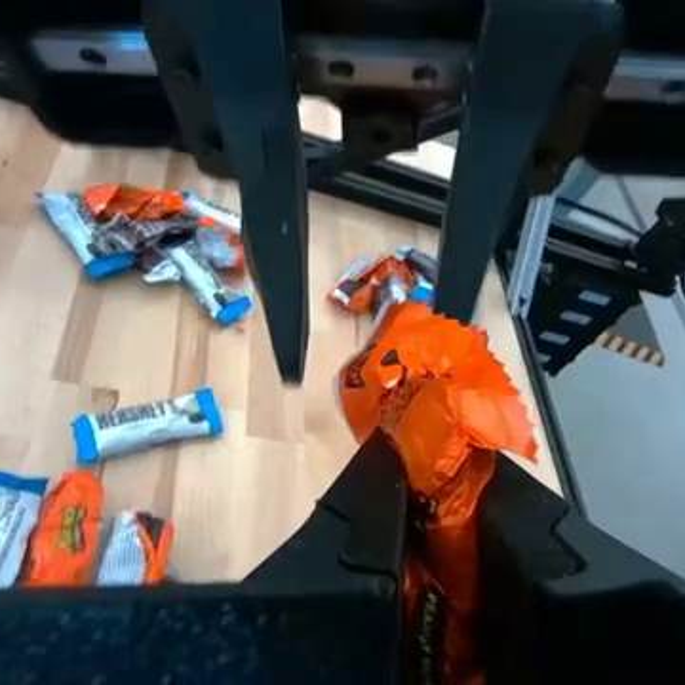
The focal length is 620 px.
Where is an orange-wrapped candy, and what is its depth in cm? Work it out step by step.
Position in the image: (113, 198)
Opposite edges: (84, 201), (183, 201)
Apparent size = 183 - 84 = 99 px
Physical size ≈ 7.7 cm
Depth = focal length · physical size / apparent size = 620 · 7.7 / 99 = 48.2 cm
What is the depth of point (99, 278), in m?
0.46
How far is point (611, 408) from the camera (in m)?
2.11
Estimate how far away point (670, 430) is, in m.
2.16
